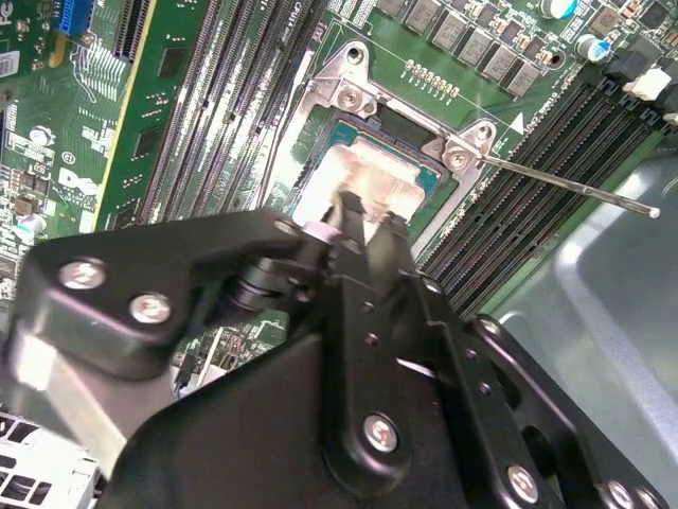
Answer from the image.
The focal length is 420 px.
Prompt: How far away from the viewer does the surface at [661, 434] sit? Use a full sentence.
Response: Judging by eye, the surface at [661, 434] is 0.123 metres from the camera.

Prompt: How far away from the viewer does the surface at [255, 252] sit? Use a full sentence.
Response: Judging by eye, the surface at [255, 252] is 0.099 metres from the camera.

Prompt: How far away from the viewer does the surface at [486, 82] sit? Use a full sentence.
Response: Judging by eye, the surface at [486, 82] is 0.148 metres from the camera.

Prompt: How far away from the viewer does the surface at [515, 227] sit? Use a full sentence.
Response: Judging by eye, the surface at [515, 227] is 0.179 metres from the camera.

Prompt: How far away from the viewer does the surface at [455, 126] sit? Use a full sentence.
Response: Judging by eye, the surface at [455, 126] is 0.157 metres from the camera.

Prompt: How far away from the viewer does the surface at [252, 338] sit? Use a full sentence.
Response: Judging by eye, the surface at [252, 338] is 0.224 metres from the camera.

Prompt: What's the camera's distance to the surface at [24, 59]? Use a full sentence.
Response: From the viewpoint of this photo, the surface at [24, 59] is 0.123 metres away.

Prompt: Next, the distance between the surface at [252, 338] and the surface at [515, 227]. Use a full sentence.
Response: As the crow flies, the surface at [252, 338] to the surface at [515, 227] is 0.141 metres.

